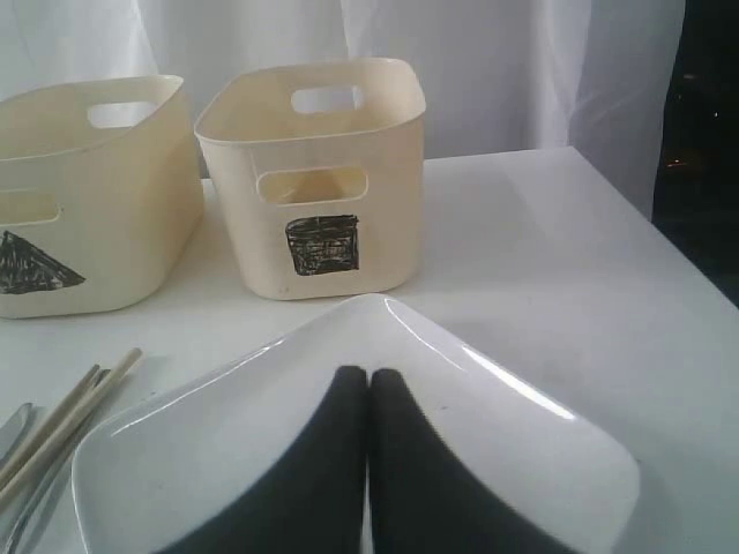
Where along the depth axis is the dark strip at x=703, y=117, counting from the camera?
Approx. 85 cm

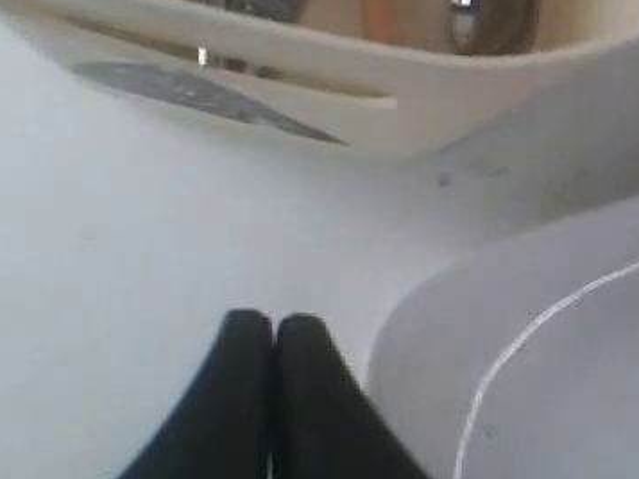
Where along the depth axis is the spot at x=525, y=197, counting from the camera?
Approx. 27 cm

